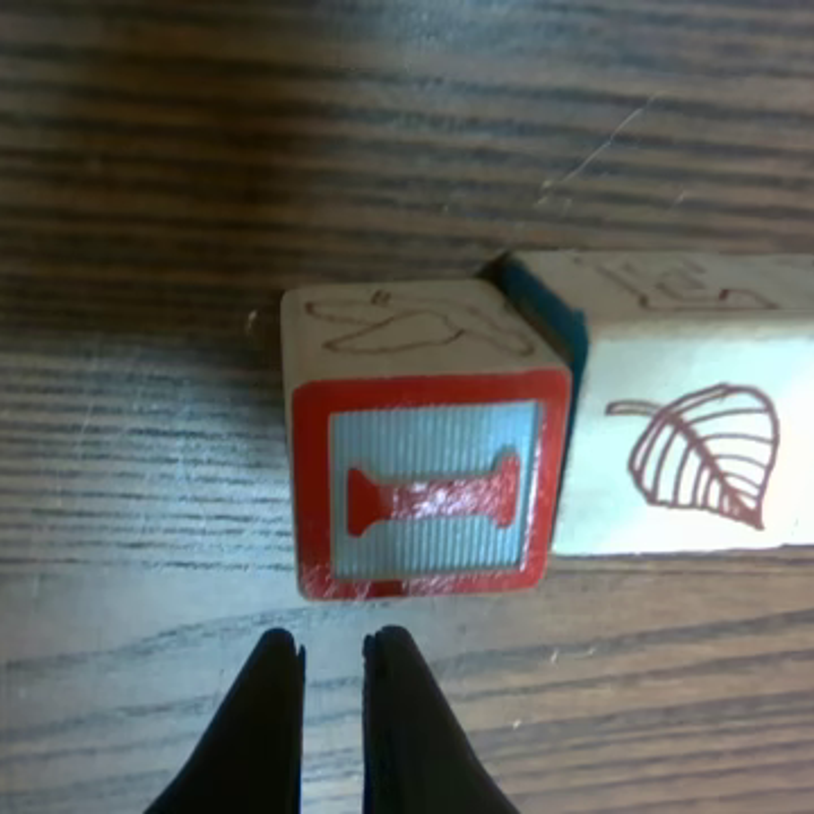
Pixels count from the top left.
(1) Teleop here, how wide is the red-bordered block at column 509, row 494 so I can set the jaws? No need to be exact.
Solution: ~3 centimeters
